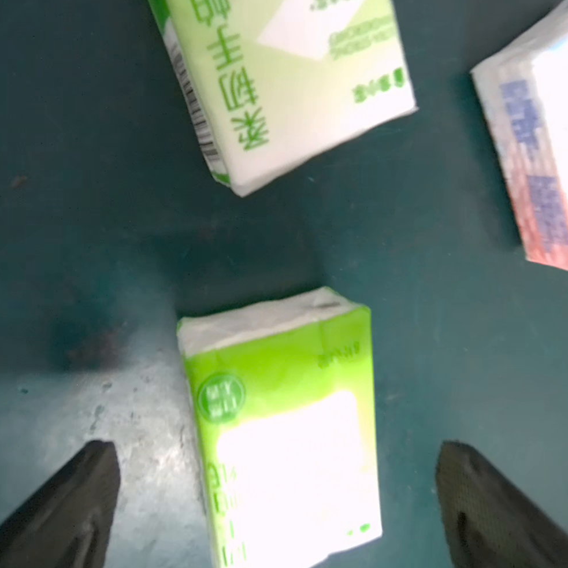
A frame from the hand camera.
Input: What's the left/right, up/down, in/out move that gets the jaws onto the green packet at pixel (279, 360) (cm)? Tell me briefly.
Output: Head 0.0 cm to the left, 2.0 cm up and 1.4 cm forward.
